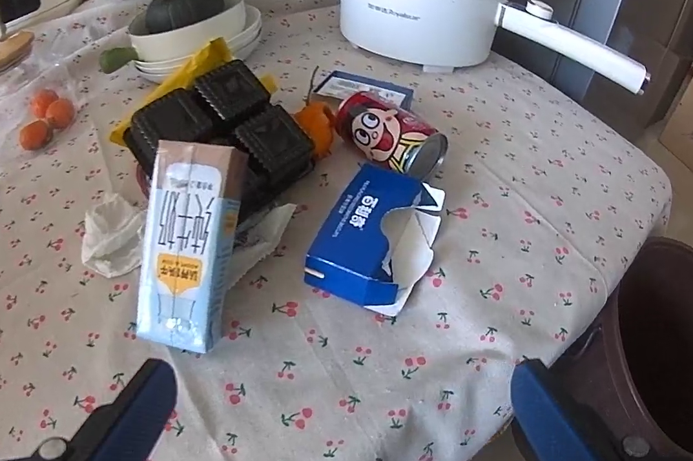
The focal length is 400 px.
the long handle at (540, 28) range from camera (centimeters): 38.8
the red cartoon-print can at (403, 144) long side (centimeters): 9.6
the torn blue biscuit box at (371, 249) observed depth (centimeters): 25.9
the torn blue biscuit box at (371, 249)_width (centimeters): 7.8
